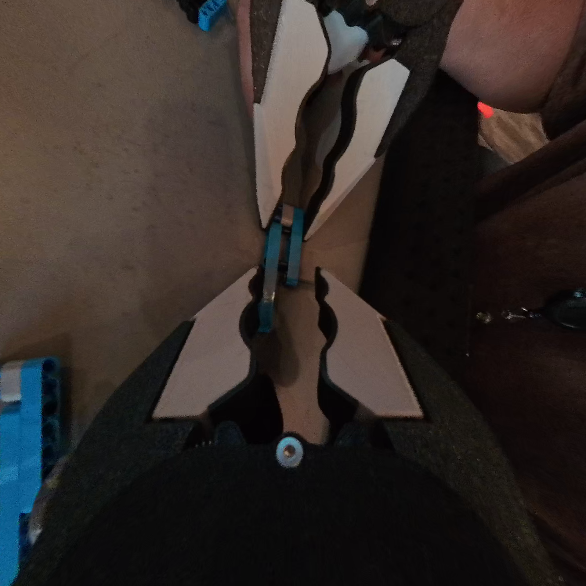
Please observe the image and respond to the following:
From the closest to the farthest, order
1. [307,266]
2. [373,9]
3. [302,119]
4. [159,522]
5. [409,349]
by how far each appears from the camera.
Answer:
[159,522], [409,349], [373,9], [307,266], [302,119]

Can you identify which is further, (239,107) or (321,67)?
(239,107)

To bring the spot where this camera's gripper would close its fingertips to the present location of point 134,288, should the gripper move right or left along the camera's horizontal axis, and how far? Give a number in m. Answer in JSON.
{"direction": "left", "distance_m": 0.081}

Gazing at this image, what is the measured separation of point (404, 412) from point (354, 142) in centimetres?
13.6

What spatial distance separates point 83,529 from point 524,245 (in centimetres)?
28.6

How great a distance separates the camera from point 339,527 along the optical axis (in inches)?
1.65

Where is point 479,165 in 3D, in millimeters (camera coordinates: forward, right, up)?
(299, 227, 155)

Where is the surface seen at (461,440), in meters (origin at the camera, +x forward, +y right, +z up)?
(0.057, 0.039, -0.034)

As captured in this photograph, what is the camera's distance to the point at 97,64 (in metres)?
0.138

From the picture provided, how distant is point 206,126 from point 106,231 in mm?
92

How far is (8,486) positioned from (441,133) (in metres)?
0.362

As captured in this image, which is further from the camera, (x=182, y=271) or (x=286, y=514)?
(x=182, y=271)

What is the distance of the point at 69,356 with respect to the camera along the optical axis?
11.1 cm

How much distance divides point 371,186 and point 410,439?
202 millimetres

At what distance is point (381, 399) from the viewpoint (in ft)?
0.218

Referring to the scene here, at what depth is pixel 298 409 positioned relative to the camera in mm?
149

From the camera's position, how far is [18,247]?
11.0 cm

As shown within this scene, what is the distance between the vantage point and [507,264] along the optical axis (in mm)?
205

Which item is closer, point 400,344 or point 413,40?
point 400,344

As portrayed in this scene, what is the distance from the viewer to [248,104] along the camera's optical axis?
0.539 ft

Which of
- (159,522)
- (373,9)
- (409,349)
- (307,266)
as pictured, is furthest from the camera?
(307,266)

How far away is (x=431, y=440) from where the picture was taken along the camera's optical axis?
5.7 cm

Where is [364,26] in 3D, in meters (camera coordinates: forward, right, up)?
(0.121, 0.035, 0.132)

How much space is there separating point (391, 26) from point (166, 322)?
18.1cm

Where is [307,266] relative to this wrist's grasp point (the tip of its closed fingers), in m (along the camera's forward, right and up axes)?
(0.018, 0.010, 0.004)

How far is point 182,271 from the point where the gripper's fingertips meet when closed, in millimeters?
64

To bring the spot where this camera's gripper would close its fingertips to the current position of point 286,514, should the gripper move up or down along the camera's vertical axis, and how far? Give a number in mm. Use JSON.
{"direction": "down", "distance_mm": 53}
